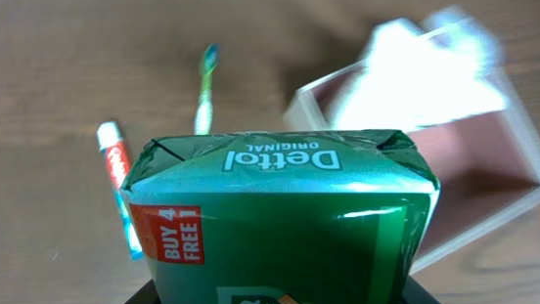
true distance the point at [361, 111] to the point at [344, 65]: 14.1 cm
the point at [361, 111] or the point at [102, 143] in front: the point at [361, 111]
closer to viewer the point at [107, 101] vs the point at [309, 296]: the point at [309, 296]
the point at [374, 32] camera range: 41.5 cm
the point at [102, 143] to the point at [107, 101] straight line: 5.5 cm
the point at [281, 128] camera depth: 37.9 cm
